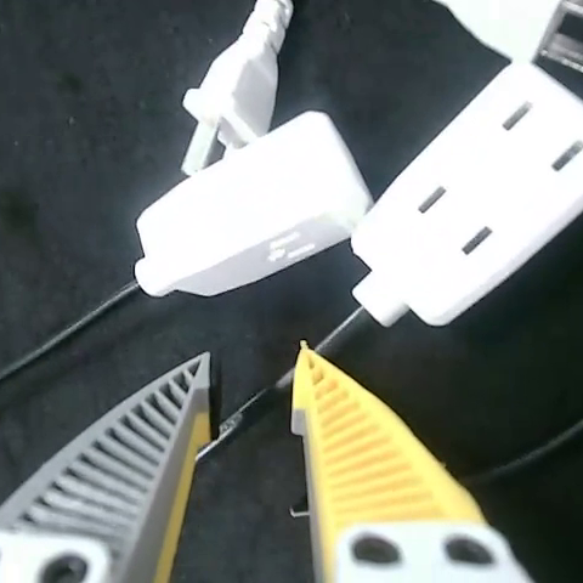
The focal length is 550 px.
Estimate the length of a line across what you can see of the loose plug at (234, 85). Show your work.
Real span ≈ 1.9 cm
Opposite edges: (204, 80), (276, 94)
Span in pixels = √((276 - 204)² + (94 - 80)²) = 73 px
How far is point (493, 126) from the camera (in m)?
0.110
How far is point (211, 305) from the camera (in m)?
0.146
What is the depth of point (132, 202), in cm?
15.5
